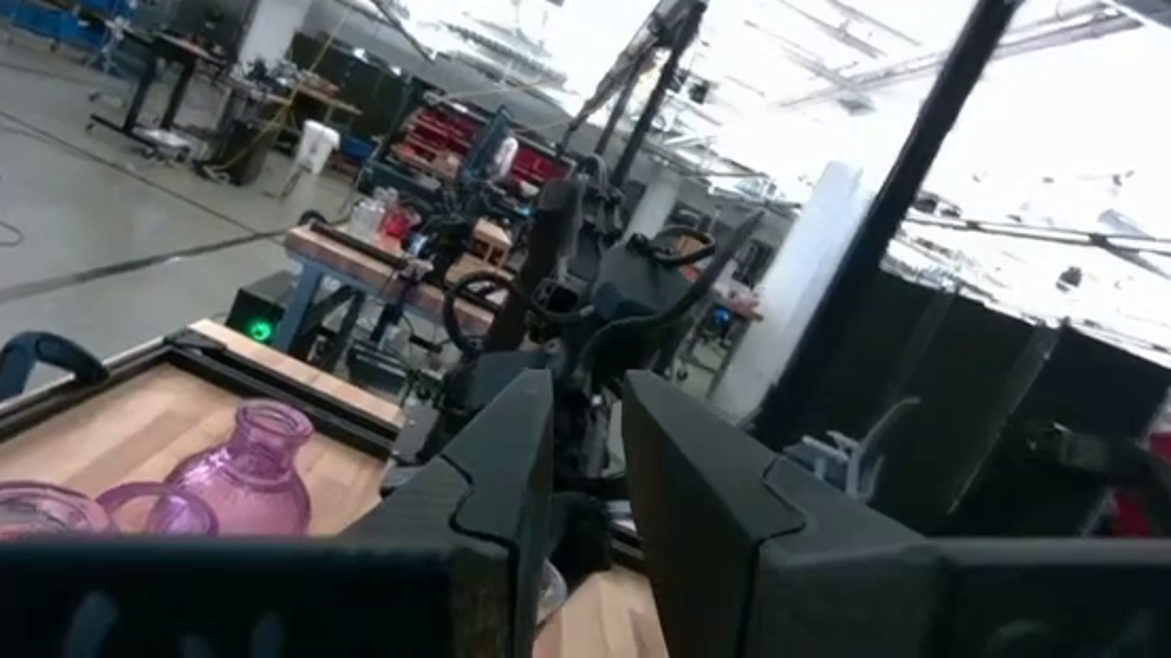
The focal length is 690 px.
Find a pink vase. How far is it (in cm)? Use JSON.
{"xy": [238, 476], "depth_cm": 26.0}
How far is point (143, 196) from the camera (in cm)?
460.8
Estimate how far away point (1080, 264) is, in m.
4.677
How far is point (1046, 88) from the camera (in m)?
3.573
